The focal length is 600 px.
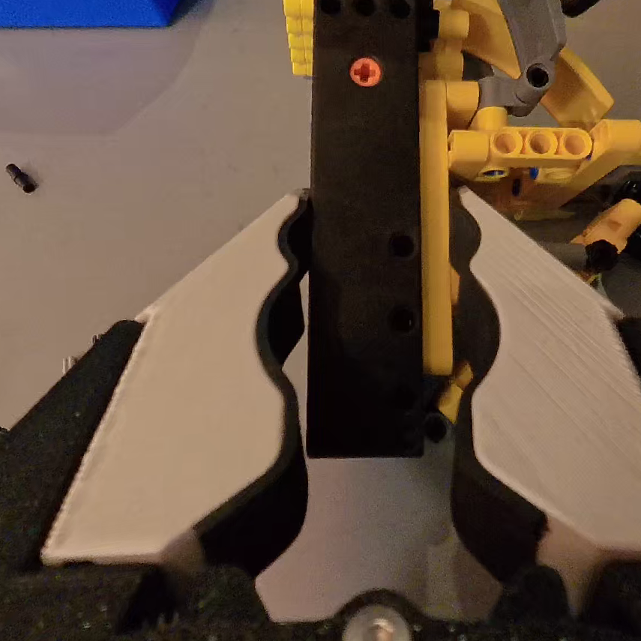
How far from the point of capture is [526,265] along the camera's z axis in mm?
103

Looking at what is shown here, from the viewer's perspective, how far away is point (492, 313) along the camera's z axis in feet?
0.310

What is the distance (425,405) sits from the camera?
5.25 inches

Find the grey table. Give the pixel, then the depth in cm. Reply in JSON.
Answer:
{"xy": [144, 129], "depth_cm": 25.9}

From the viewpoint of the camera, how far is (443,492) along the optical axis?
6.74 inches

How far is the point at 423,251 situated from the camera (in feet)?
0.427

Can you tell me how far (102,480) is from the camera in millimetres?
75

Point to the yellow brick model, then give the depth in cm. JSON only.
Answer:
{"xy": [541, 144], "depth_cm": 13.2}

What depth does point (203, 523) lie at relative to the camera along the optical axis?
0.070 meters

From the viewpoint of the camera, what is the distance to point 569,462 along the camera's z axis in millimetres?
71
